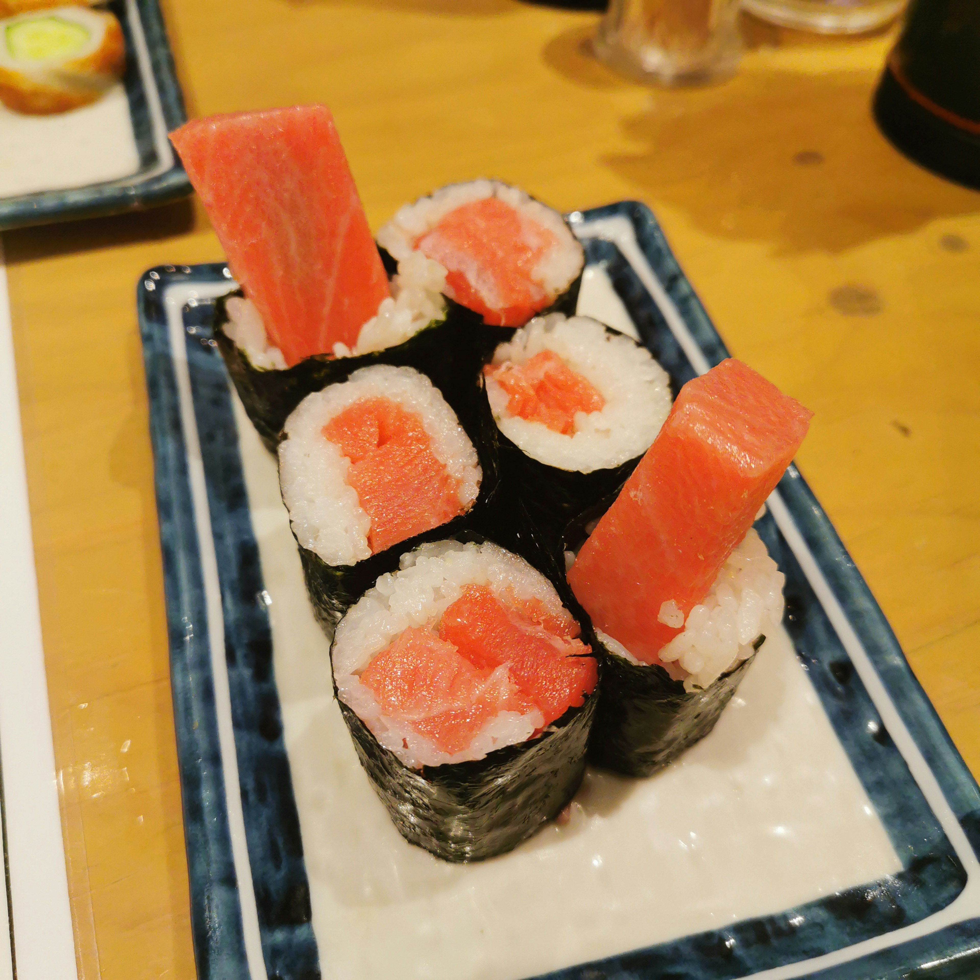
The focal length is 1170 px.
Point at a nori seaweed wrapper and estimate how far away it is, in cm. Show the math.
Position in the image: (490, 780)
Edge pixels: (440, 857), (569, 589)
Apparent size = sqrt((569 - 440)^2 + (857 - 589)^2) = 297 px
Physical size ≈ 3.6 cm
Distance = focal length * physical size / apparent size = 1170 * 3.6 / 297 = 14.2 cm
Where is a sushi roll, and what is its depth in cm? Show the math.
Position in the image: (685, 568)
Edge pixels: (629, 774), (744, 366)
Apparent size = sqrt((744 - 629)^2 + (774 - 366)^2) = 424 px
Physical size ≈ 5.2 cm
Distance = focal length * physical size / apparent size = 1170 * 5.2 / 424 = 14.3 cm
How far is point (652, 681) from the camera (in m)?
0.144
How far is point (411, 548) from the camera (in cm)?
15.5
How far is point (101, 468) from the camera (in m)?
0.193
